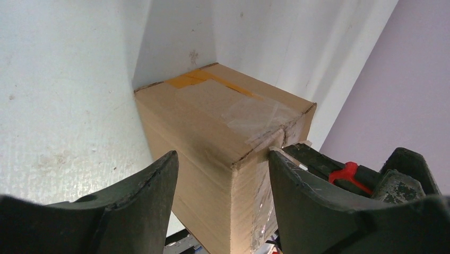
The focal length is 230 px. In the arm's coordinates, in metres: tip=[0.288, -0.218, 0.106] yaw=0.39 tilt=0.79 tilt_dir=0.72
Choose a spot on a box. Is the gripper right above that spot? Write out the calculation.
Box: pixel (217, 116)
Going straight down, the gripper lands at: (222, 154)
Error right in the picture ~ 0.016 m (measured in the arm's xy plane; from this camera angle, the point appears left of the landing spot)
Error up in the picture ~ 0.011 m
Picture right, in the arm's axes = (cos(yaw), sin(yaw)) = (cos(0.39), sin(0.39)) = (0.925, 0.380)
Picture up, in the arm's axes = (-sin(yaw), cos(yaw)) = (-0.380, 0.925)
Move = error right * picture right + error up * picture up = 0.016 * (0.925, 0.380) + 0.011 * (-0.380, 0.925) = (0.011, 0.016) m
New position = tip + move = (0.288, -0.218) + (0.011, 0.016) = (0.299, -0.202) m
Distance to move = sqrt(0.011**2 + 0.016**2) = 0.019 m
Lined up (within 0.02 m)? 0.019 < 0.02, so yes
